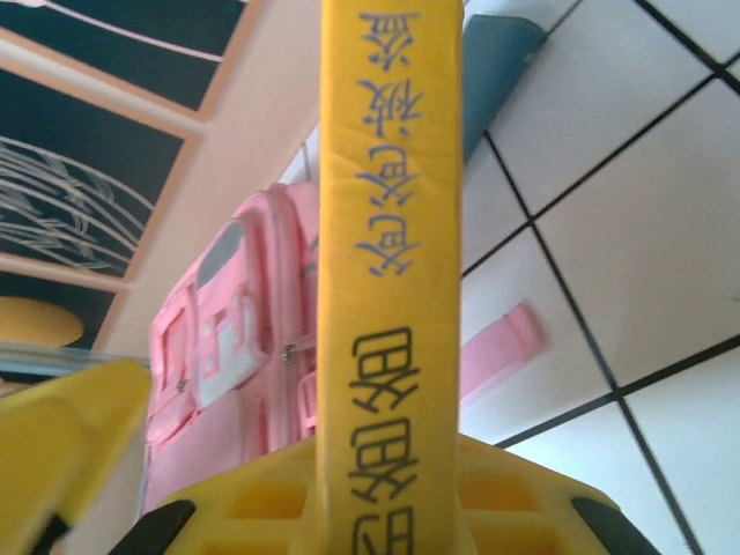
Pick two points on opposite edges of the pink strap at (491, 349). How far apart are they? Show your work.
Physical span ≈ 2.6 cm
Edges: (480, 332), (506, 369)
Span in the image = √((506 − 480)² + (369 − 332)²) = 45 px
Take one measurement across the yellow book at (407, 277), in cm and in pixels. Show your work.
Physical span ≈ 1.7 cm
Edges: (320, 276), (458, 278)
Span in the image = √((458 − 320)² + (278 − 276)²) = 138 px
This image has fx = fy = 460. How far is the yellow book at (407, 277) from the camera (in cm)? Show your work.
Distance from the camera = focal length × physical span / span in the image = 460 × 1.7 / 138 = 5.7 cm
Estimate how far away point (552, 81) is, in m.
0.258
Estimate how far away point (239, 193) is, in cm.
63.2
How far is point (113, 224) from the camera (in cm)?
64.4
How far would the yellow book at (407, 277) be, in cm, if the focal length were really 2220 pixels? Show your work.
Distance from the camera = focal length × physical span / span in the image = 2220 × 1.7 / 138 = 27.3 cm
